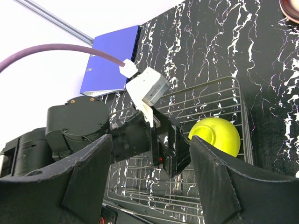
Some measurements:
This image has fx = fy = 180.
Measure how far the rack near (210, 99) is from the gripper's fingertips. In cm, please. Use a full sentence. The gap between the jaw tips and the rack near (210, 99) is about 36.0 centimetres.
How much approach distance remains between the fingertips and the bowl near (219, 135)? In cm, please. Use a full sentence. In the pointing direction, the distance still to close between the jaws and the bowl near (219, 135) is 10.9 centimetres.
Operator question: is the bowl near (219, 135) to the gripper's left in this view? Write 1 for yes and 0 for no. 0
